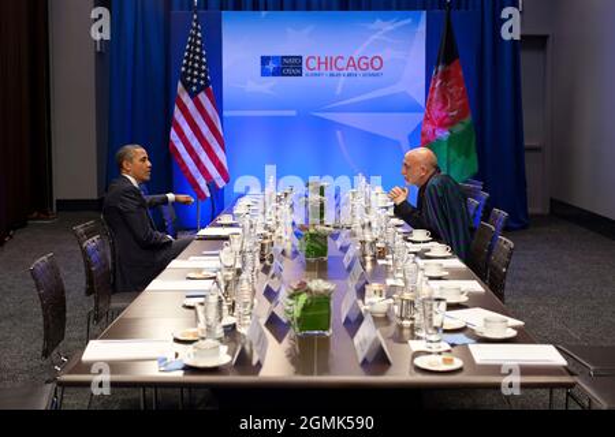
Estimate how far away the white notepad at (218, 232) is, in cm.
585.5
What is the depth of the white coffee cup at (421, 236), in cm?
539.5
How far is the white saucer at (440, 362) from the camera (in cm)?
273.0
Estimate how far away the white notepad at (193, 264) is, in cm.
454.3
